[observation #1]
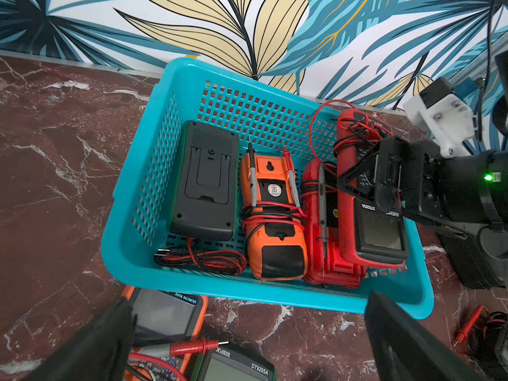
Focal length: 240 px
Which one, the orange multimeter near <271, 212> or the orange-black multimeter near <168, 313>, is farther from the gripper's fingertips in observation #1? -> the orange multimeter
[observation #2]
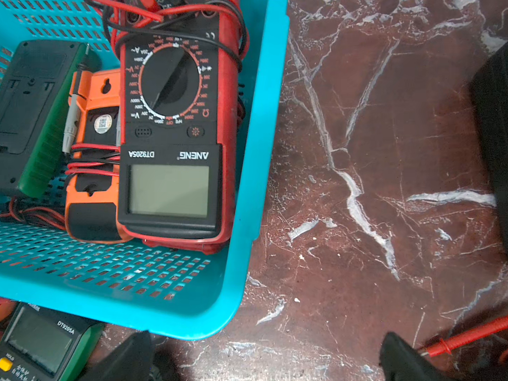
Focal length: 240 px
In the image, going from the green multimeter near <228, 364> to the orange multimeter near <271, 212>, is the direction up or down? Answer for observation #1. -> up
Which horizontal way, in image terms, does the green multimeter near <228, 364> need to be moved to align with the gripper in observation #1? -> right
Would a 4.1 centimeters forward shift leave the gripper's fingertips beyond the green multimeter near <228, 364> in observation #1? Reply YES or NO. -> NO
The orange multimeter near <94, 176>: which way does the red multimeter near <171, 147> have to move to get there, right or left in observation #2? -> left
